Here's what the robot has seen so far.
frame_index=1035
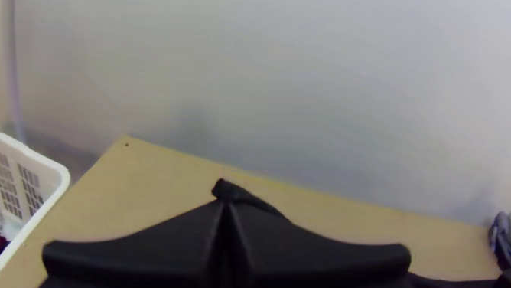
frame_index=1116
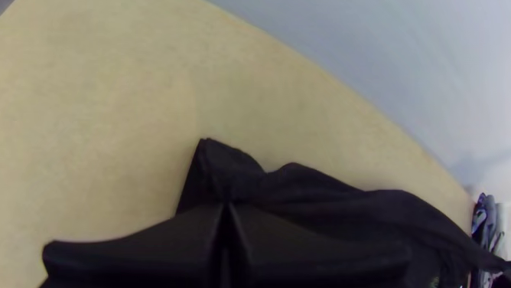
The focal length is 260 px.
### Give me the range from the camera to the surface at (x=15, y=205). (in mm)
117 mm

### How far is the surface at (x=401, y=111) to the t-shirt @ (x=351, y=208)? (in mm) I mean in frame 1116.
293 mm

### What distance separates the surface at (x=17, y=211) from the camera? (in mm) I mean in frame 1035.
440 mm

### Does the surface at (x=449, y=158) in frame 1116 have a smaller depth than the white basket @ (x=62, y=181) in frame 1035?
no

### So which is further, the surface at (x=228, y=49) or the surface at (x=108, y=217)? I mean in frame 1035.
the surface at (x=228, y=49)

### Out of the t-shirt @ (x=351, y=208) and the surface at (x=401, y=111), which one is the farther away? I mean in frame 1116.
the surface at (x=401, y=111)

